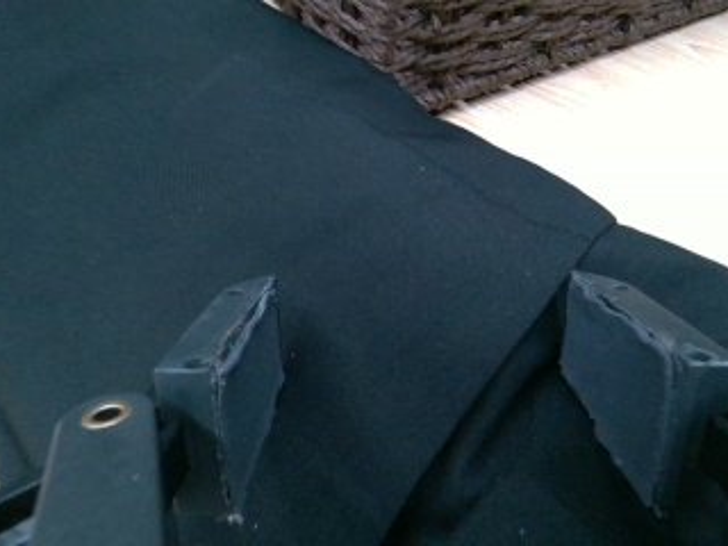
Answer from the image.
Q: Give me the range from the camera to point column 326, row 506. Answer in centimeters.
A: 9.5 cm
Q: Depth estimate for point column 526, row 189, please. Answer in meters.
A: 0.162 m
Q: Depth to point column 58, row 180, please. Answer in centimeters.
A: 18.8 cm
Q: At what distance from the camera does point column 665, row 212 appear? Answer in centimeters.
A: 17.6 cm
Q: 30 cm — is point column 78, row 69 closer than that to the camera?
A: Yes
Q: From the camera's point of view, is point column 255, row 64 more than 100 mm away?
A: Yes
